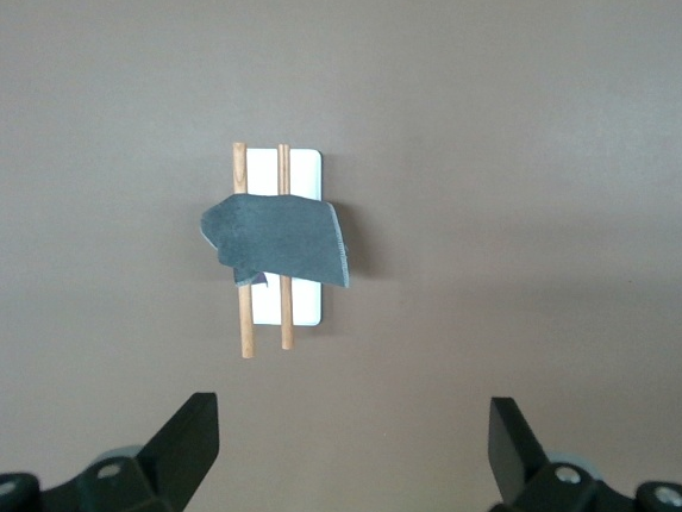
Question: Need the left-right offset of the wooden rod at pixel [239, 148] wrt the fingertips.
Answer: For the wooden rod at pixel [239, 148]: 14.6 cm left.

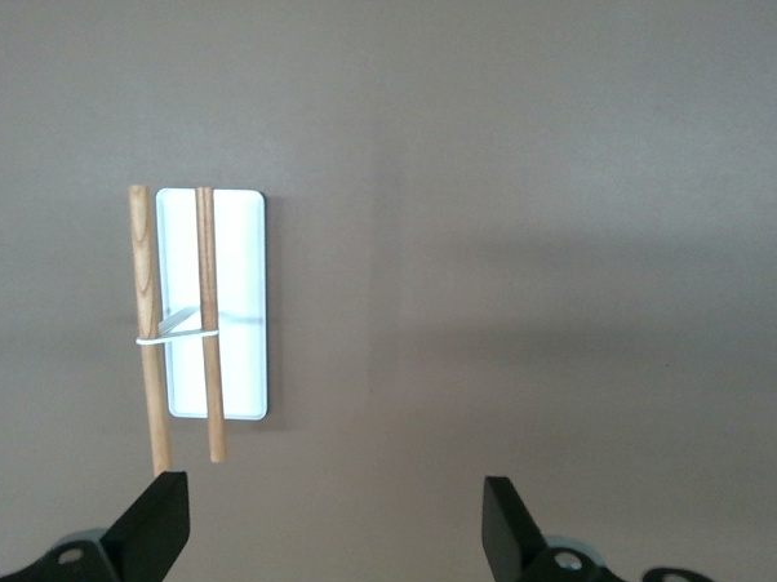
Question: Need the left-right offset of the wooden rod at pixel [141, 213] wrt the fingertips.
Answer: For the wooden rod at pixel [141, 213]: 16.1 cm left.

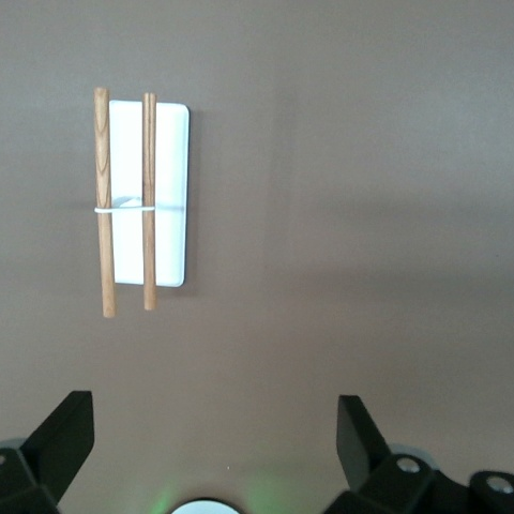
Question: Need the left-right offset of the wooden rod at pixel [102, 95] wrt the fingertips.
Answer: For the wooden rod at pixel [102, 95]: 12.8 cm left.

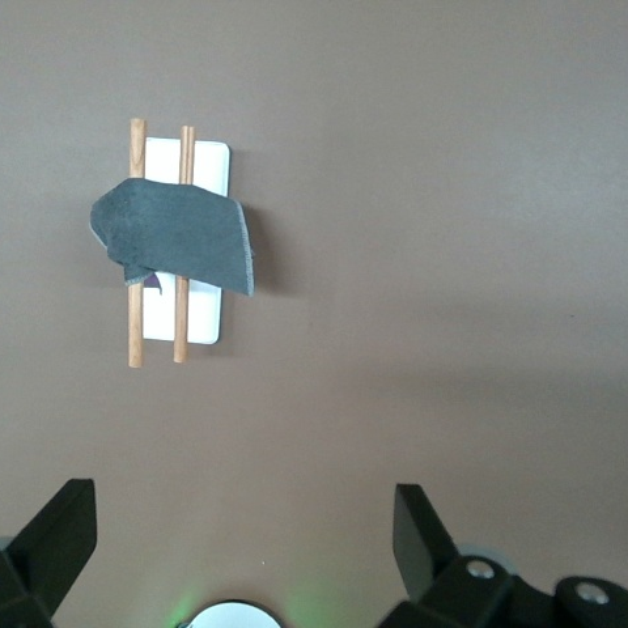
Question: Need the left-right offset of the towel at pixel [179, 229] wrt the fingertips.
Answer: For the towel at pixel [179, 229]: 8.6 cm left.

